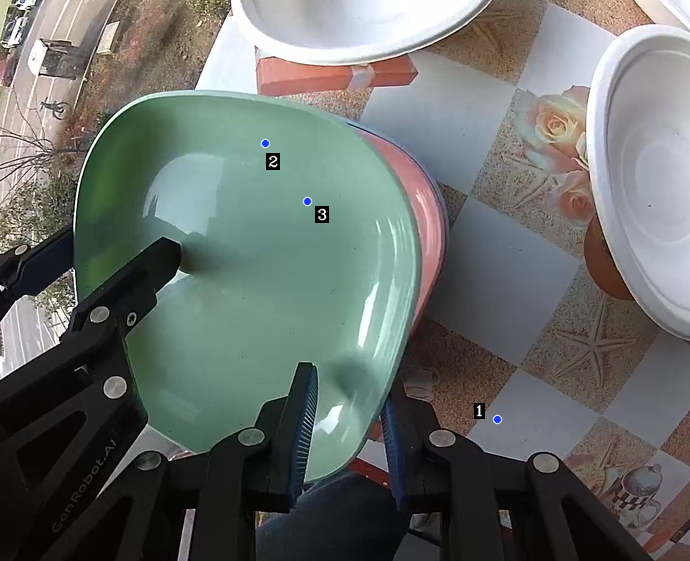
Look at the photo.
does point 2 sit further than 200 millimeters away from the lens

no

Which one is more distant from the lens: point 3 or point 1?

point 1

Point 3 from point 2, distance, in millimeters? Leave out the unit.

25

